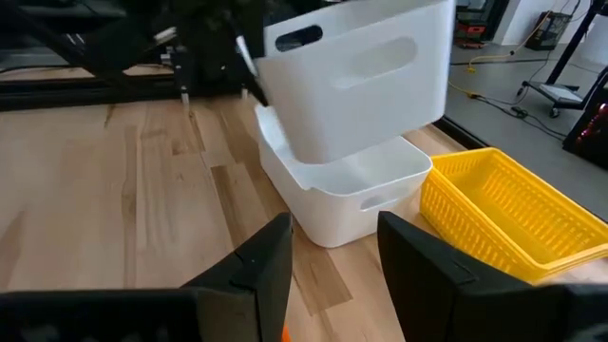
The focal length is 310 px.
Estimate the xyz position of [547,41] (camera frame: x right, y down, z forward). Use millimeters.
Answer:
(3677, -2027, 4733)

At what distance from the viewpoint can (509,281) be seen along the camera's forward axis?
61mm

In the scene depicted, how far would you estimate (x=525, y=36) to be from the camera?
16.133 ft

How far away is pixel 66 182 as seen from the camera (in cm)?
37.0

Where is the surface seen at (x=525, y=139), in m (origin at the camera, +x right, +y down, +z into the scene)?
(1.924, -0.293, 2.731)

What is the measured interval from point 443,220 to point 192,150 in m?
0.348

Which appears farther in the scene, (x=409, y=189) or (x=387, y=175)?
(x=387, y=175)

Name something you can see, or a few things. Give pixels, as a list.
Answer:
- smooth white basket (356, 81)

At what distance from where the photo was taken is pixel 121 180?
0.382m

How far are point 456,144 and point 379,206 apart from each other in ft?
0.989

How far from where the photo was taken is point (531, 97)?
3.581m

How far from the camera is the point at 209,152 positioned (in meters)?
0.448

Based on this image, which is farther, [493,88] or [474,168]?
[493,88]

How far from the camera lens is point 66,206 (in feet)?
1.118

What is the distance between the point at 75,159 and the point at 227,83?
0.282 m

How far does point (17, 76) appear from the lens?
578mm

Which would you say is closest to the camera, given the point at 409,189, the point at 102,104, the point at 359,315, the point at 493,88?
the point at 359,315

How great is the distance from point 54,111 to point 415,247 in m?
0.629
